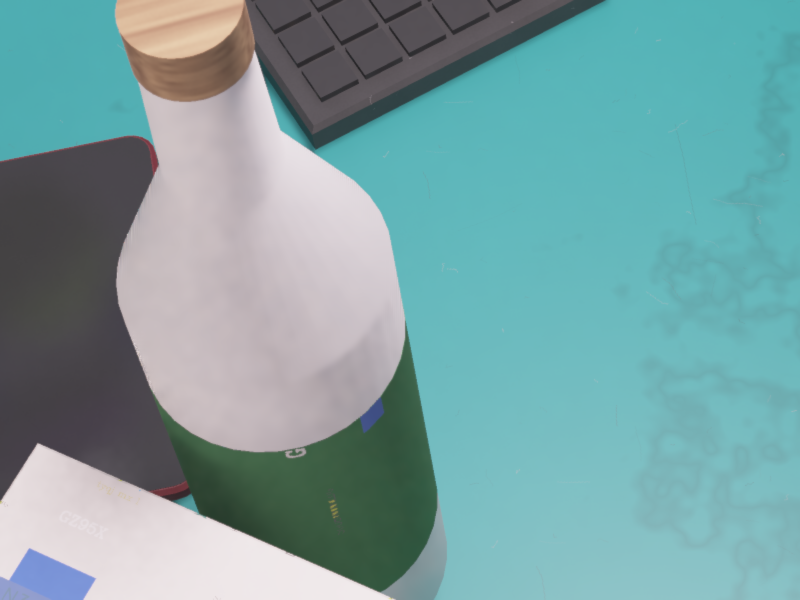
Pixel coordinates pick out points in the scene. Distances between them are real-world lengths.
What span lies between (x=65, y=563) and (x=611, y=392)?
0.806ft

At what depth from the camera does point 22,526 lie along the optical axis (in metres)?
0.652

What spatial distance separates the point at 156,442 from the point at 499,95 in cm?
19.1

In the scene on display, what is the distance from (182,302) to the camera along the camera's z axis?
611 millimetres

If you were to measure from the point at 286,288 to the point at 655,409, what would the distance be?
0.803ft

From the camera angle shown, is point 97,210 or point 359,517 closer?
point 359,517

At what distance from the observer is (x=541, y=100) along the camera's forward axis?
2.916 feet

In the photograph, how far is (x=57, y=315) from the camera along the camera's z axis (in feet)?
2.791

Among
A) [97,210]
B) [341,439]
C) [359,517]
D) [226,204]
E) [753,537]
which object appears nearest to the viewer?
[226,204]

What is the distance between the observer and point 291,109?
889 mm

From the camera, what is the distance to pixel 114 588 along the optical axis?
0.639 m

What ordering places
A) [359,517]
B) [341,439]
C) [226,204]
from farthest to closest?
[359,517], [341,439], [226,204]

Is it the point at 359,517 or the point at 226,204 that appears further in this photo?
the point at 359,517

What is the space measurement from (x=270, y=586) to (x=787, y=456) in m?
0.238

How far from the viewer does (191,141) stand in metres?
0.565

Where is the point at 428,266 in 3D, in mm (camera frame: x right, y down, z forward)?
(10, -12, 856)

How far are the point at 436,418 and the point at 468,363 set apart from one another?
24mm

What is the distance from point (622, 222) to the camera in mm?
857

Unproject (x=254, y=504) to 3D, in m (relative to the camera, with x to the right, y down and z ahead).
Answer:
(-0.042, 0.059, 0.683)

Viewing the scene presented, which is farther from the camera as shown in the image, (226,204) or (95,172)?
(95,172)

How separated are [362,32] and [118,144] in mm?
102

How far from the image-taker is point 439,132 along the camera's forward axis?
88.6 centimetres

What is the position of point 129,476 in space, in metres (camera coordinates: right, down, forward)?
(-0.094, 0.061, 0.814)
